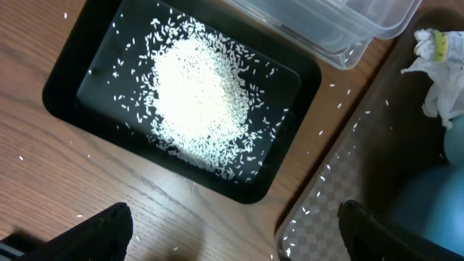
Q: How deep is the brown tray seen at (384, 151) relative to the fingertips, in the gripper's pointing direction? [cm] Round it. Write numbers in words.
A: twenty centimetres
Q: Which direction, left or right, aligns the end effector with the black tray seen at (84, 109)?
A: left
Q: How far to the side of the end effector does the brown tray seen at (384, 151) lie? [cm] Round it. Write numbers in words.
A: right twenty-one centimetres
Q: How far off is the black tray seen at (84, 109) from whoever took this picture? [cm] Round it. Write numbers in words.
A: twenty-nine centimetres
